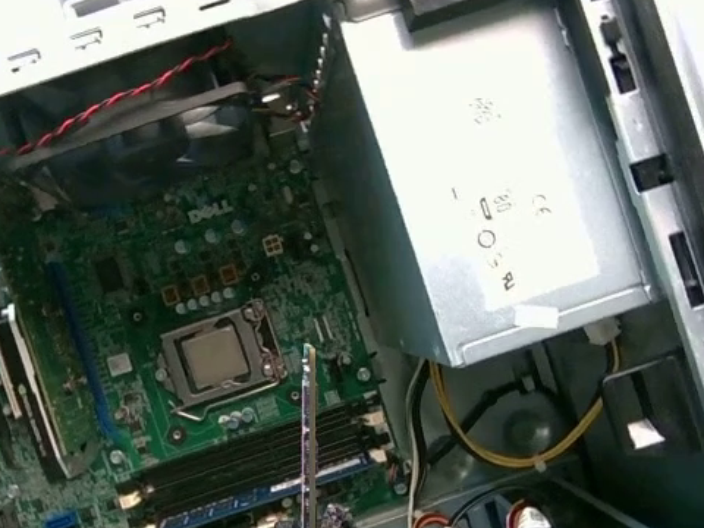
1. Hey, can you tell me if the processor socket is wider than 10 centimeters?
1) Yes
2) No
2
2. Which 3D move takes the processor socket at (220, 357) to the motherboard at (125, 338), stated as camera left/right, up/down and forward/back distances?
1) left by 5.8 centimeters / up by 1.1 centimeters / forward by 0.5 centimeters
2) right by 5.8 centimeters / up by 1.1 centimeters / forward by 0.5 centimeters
1
